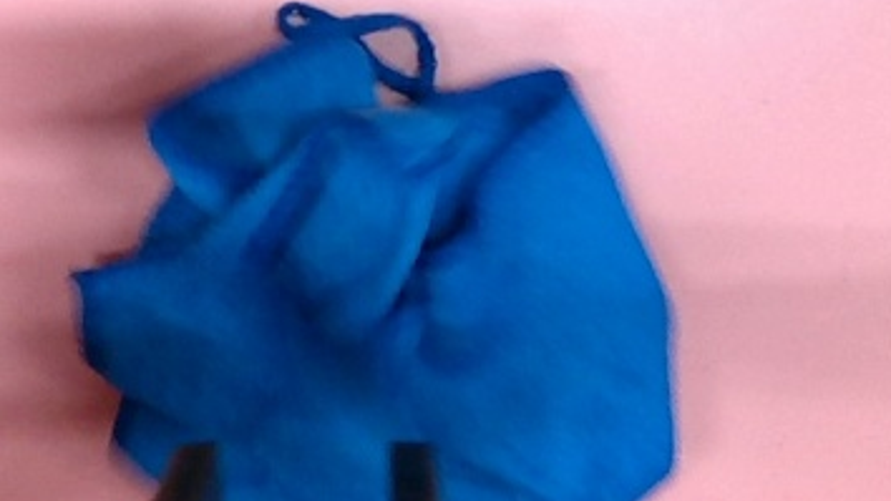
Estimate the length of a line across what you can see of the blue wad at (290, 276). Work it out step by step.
Actual span ≈ 14.7 cm
Opposite edges: (76, 274), (660, 280)
Apparent span = sqrt((660 - 76)^2 + (280 - 274)^2) = 584 px
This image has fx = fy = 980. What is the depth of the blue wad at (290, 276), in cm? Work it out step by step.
Distance from the camera = focal length * actual span / apparent span = 980 * 14.7 / 584 = 24.7 cm
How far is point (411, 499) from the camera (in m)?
0.14
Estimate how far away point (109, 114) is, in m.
0.25
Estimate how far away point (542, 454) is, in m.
0.25
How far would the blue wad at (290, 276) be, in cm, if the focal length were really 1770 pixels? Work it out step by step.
Distance from the camera = focal length * actual span / apparent span = 1770 * 14.7 / 584 = 44.6 cm
